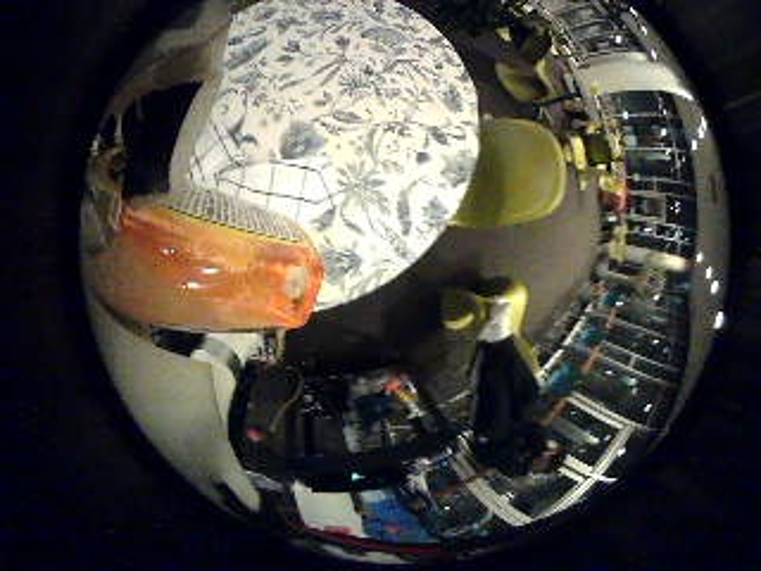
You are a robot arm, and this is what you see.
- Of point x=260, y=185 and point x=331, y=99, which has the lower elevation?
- point x=331, y=99
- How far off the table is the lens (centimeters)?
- approximately 35.0 centimetres
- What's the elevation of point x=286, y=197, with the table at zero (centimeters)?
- approximately 2.3 centimetres
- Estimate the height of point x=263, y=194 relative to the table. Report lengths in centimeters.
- approximately 2.3 centimetres
